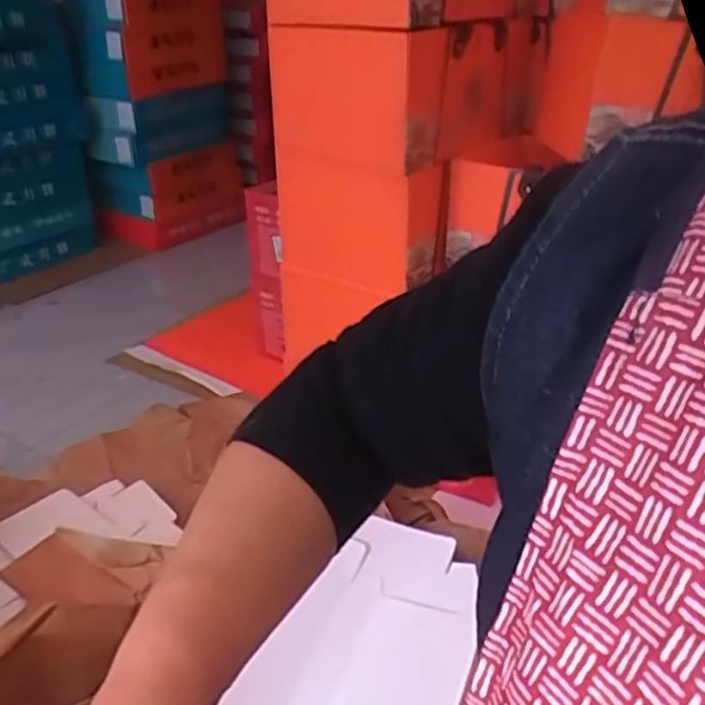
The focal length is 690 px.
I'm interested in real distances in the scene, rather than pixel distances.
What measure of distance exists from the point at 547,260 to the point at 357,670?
65.9 cm

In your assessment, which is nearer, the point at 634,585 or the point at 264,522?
the point at 634,585

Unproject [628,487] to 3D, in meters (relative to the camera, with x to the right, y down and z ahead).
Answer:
(0.077, 0.038, 0.191)

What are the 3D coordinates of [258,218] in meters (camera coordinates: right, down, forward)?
(-0.197, -0.280, 1.437)

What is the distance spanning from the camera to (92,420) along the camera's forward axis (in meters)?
1.417

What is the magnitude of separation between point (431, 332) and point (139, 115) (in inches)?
76.85

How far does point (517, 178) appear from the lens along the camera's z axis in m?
0.952

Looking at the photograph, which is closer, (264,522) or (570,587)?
(570,587)

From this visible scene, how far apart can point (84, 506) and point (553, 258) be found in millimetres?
1024

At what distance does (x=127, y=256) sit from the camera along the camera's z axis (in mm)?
2088

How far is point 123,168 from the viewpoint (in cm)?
201.7

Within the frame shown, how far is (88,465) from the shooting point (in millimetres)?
1168

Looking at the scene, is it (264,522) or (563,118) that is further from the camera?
(563,118)

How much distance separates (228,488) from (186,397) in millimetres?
1205

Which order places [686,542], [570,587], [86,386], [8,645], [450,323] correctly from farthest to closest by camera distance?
[86,386]
[8,645]
[450,323]
[570,587]
[686,542]

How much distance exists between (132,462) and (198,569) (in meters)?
0.961

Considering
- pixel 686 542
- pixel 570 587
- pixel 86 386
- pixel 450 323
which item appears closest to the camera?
pixel 686 542

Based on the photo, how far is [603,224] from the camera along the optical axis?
0.222m

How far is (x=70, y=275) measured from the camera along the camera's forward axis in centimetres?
203.5

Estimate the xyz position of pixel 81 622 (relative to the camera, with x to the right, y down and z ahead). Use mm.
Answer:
(-316, 314, 800)

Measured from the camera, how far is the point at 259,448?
13.58 inches

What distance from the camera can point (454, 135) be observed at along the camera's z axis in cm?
97.6

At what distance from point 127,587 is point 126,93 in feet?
5.418
